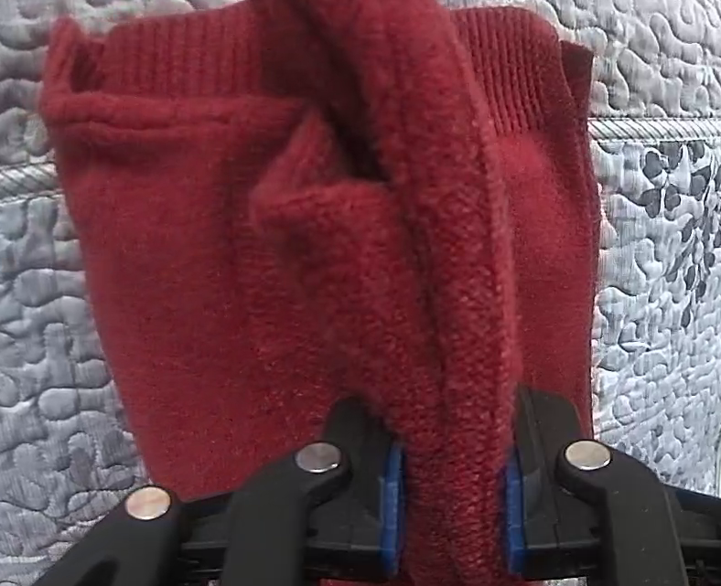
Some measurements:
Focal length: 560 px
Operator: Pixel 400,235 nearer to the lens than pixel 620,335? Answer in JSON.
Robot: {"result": true}
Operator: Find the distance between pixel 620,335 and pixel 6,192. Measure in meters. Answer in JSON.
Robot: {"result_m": 0.397}
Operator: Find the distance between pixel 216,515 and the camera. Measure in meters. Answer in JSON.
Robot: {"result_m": 0.081}
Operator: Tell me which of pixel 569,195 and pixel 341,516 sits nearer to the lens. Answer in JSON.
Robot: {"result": "pixel 341,516"}
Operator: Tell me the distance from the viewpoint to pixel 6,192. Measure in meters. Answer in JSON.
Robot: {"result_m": 0.225}
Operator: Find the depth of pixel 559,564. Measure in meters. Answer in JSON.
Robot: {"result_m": 0.068}
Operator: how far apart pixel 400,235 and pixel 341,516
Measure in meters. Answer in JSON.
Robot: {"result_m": 0.044}
